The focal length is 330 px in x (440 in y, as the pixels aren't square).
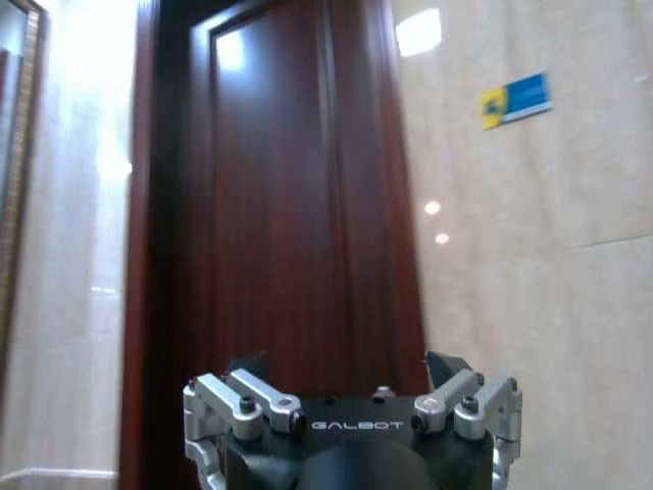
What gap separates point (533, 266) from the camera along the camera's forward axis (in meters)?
0.59

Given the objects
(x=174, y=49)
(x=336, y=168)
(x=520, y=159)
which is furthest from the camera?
(x=174, y=49)

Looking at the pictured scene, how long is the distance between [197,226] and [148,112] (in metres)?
0.30

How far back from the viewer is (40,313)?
1071mm

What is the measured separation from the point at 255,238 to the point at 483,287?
58.4cm

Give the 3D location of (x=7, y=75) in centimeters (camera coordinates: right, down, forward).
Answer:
(-105.1, -42.8, 107.4)

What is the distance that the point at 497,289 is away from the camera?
60.2cm

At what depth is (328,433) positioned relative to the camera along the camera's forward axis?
128mm

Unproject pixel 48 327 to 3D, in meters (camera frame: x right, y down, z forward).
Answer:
(-0.905, 0.183, 1.052)

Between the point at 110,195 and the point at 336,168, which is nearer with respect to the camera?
the point at 336,168

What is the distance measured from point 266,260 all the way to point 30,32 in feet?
3.64

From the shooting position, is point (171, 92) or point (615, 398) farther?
point (171, 92)

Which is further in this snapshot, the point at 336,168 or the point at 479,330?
the point at 336,168

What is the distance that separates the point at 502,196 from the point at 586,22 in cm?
28.6

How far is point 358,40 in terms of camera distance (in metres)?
0.89

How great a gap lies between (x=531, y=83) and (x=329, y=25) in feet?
1.80

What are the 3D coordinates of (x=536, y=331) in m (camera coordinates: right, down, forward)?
(0.353, 0.104, 0.569)

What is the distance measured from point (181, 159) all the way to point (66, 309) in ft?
1.65

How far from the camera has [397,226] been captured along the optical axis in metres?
0.67

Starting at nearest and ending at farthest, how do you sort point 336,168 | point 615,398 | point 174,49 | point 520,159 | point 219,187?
1. point 615,398
2. point 520,159
3. point 336,168
4. point 219,187
5. point 174,49

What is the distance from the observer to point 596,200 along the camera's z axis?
1.864 ft

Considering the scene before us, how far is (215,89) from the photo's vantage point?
1.07 m

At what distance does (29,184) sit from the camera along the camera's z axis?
3.458 ft
